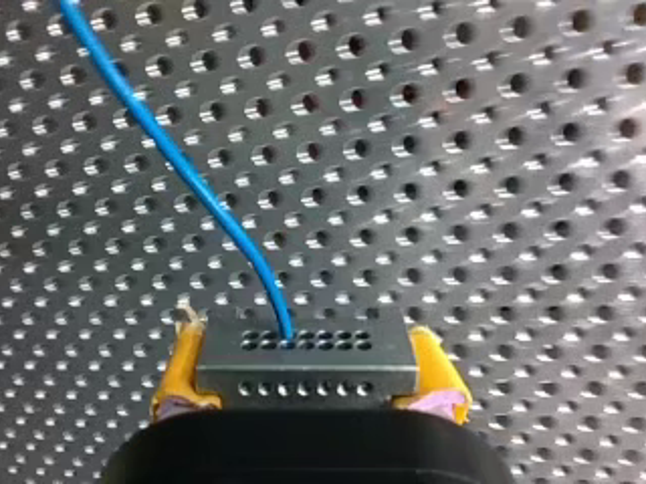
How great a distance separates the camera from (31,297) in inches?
12.36

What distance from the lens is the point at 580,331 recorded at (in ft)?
0.905

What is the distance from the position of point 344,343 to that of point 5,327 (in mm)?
268

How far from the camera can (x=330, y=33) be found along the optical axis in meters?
0.237

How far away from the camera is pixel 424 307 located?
28.0cm

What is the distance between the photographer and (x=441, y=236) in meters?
0.265

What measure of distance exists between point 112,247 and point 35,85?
8.1 cm

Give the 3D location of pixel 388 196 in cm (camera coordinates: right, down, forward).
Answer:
(2.8, -1.9, 26.1)

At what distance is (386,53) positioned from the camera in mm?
237

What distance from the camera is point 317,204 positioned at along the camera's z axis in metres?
0.268

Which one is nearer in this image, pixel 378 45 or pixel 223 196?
pixel 378 45

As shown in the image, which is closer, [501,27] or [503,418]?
[501,27]

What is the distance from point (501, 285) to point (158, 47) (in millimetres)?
177

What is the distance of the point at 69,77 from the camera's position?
0.262m

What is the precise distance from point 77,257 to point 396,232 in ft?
0.518

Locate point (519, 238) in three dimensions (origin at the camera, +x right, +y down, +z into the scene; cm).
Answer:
(8.3, -0.1, 26.0)

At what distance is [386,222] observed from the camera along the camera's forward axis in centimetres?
26.6

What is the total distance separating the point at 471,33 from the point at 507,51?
15mm

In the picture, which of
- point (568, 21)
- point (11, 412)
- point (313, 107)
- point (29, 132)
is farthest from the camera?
point (11, 412)

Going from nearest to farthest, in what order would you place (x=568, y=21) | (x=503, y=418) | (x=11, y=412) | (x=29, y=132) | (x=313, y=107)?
(x=568, y=21), (x=313, y=107), (x=29, y=132), (x=503, y=418), (x=11, y=412)

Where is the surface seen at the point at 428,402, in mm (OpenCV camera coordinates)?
(21, 33, 124)

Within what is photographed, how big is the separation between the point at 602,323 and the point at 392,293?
0.091 metres

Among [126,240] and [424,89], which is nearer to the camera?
[424,89]
